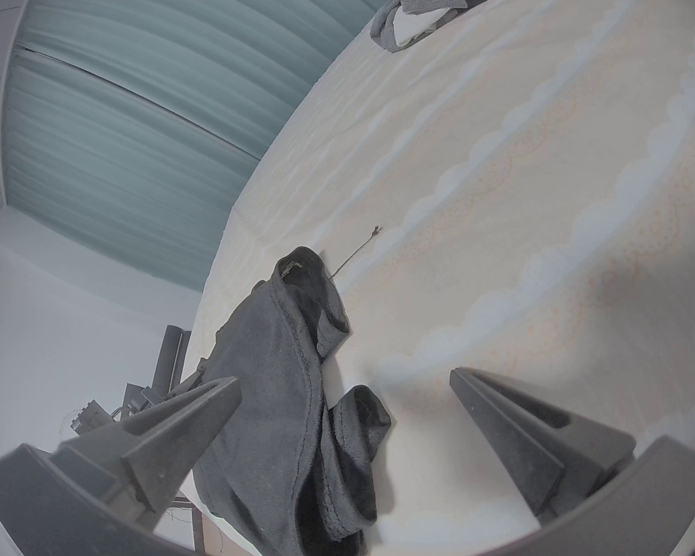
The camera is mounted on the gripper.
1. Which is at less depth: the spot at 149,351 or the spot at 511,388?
the spot at 511,388
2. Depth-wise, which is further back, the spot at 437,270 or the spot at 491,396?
the spot at 437,270
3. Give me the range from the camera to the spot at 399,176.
about 16.1 cm
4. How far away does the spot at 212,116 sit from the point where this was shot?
about 109.0 cm
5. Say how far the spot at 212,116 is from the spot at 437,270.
about 164.8 cm
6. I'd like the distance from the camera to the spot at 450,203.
about 12.0 cm
